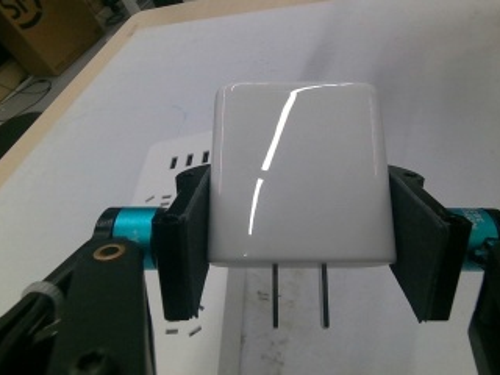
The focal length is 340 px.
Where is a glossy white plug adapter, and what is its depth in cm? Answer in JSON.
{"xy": [300, 211], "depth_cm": 9.2}
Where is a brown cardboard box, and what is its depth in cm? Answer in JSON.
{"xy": [47, 30], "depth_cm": 220.8}
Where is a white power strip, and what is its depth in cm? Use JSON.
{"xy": [197, 342], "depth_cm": 18.1}
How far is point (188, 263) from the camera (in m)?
0.08
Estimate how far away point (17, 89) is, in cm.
228.1
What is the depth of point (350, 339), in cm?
18.8
